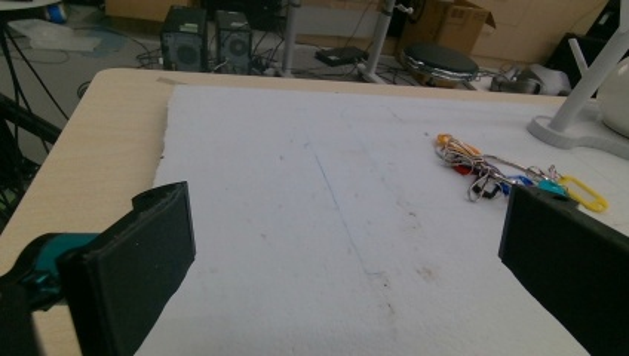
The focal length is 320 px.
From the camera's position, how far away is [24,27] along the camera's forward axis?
6.097 ft

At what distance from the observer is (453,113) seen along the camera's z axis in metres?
0.431

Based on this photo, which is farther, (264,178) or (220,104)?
(220,104)

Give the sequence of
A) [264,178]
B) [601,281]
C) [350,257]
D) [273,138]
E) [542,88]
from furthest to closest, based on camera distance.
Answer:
[542,88] → [273,138] → [264,178] → [350,257] → [601,281]

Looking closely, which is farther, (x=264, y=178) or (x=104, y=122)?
(x=104, y=122)

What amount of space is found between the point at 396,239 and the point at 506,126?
11.63 inches

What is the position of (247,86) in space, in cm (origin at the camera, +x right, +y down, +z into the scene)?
(-8.8, -11.8, 41.7)

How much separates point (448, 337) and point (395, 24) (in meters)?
2.645

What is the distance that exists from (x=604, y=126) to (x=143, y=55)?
215.0 centimetres

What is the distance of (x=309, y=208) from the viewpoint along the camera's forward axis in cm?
24.7

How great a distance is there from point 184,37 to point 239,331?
4.689 ft

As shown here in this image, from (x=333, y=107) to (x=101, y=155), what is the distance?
24.0cm

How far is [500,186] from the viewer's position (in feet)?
0.999

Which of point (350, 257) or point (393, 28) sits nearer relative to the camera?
point (350, 257)

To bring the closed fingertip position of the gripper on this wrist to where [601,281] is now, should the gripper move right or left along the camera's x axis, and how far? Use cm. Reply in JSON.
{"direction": "right", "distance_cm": 4.7}

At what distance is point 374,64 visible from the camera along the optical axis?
2.086 m

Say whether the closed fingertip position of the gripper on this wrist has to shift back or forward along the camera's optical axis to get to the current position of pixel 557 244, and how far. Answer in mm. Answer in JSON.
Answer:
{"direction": "back", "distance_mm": 40}

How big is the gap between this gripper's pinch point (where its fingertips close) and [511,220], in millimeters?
52

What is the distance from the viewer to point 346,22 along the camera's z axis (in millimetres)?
2170

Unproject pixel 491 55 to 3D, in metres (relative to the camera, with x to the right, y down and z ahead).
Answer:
(1.396, -0.966, 2.523)

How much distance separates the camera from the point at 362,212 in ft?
0.833

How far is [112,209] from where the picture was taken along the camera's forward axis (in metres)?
0.236

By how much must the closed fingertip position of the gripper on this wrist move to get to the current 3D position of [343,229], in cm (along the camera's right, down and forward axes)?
(1.1, 3.0, 12.3)

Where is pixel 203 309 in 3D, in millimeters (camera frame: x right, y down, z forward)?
(-61, 72, 176)

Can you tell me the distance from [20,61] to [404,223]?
219.4cm

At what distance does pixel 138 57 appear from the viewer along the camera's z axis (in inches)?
73.97

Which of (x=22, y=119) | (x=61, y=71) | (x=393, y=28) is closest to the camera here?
(x=22, y=119)
